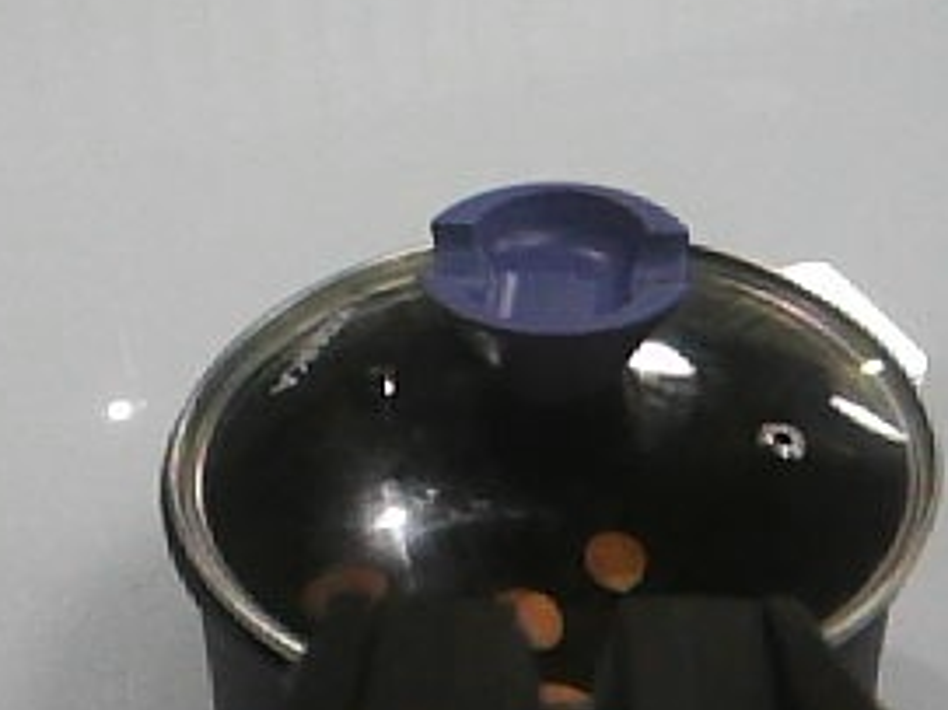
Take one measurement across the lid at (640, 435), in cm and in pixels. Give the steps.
Actual size ≈ 17.3 cm
Opposite edges: (176, 435), (928, 435)
Apparent size = 928 - 176 = 752 px
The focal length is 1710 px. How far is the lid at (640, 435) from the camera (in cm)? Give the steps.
Distance = focal length · actual size / apparent size = 1710 · 17.3 / 752 = 39.3 cm
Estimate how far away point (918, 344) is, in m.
0.577
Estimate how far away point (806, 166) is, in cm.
68.7
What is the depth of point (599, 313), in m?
0.366
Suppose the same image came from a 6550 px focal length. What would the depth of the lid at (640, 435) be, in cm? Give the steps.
Distance = focal length · actual size / apparent size = 6550 · 17.3 / 752 = 150.7 cm
